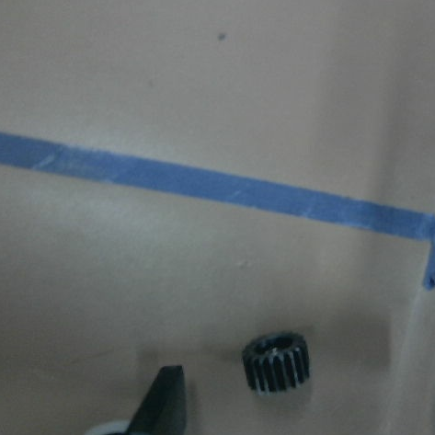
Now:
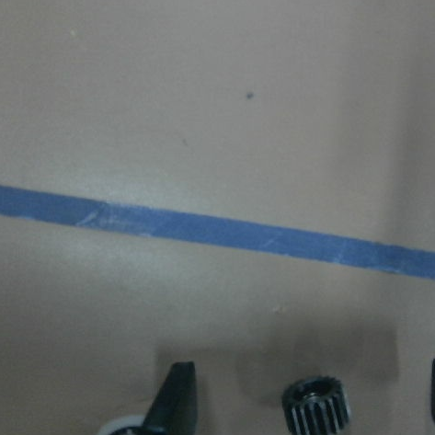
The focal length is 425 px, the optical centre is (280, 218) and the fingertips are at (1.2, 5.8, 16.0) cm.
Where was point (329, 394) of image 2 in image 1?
[290, 347]
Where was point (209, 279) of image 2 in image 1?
[172, 229]
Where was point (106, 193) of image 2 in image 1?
[65, 135]
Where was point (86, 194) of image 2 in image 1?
[44, 136]
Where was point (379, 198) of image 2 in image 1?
[351, 151]
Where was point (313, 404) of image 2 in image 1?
[273, 357]
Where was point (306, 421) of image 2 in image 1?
[265, 375]
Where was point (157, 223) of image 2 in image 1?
[119, 169]
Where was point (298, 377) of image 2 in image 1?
[261, 333]
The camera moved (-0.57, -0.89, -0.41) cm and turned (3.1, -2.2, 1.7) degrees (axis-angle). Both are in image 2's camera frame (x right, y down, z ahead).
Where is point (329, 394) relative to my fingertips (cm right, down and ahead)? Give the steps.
In image 1: (290, 347)
Lens distortion: small
Without the rotation = (290, 347) rotated by (-3.1, 2.2, -1.7) degrees = (311, 372)
Parallax in y = 372 − 394 = -22 px
Pixels from centre = 372 − 218 = 154 px
Depth = (focal length × move down − pixels from centre × move ahead) / parallax = (425 × (-0.89) − 154 × (-0.41)) / (-22) = (-378.25 − (-63.14)) / (-22) = -315.11 / (-22) = 14.3 cm
Right of the camera = (x − centre x) × depth / focal length = (329 − 280) × 14.3 / 425 = 1.6 cm
Down from the camera = (y − centre y) × depth / focal length = (394 − 218) × 14.3 / 425 = 5.9 cm
Offset = (right, down, depth) − fingertips = (1.6, 5.9, 14.3) − (1.2, 5.8, 16.0) = (0.4, 0.1, -1.7) cm
Between the fingers? yes
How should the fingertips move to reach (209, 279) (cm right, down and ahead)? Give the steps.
In image 1: (172, 229)
Lens distortion: small
Without the rotation = (172, 229) rotated by (-3.1, 2.2, -1.7) degrees = (190, 255)
Parallax in y = 255 − 279 = -24 px
Pixels from centre = 255 − 218 = 37 px
Depth = (focal length × move down − pixels from centre × move ahead) / parallax = (425 × (-0.89) − 37 × (-0.41)) / (-24) = (-378.25 − (-15.17)) / (-24) = -363.08 / (-24) = 15.1 cm
Right of the camera = (x − centre x) × depth / focal length = (209 − 280) × 15.1 / 425 = -2.5 cm
Down from the camera = (y − centre y) × depth / focal length = (279 − 218) × 15.1 / 425 = 2.2 cm
Offset = (right, down, depth) − fingertips = (-2.5, 2.2, 15.1) − (1.2, 5.8, 16.0) = (-3.7, -3.6, -0.9) cm
Between the fingers? no
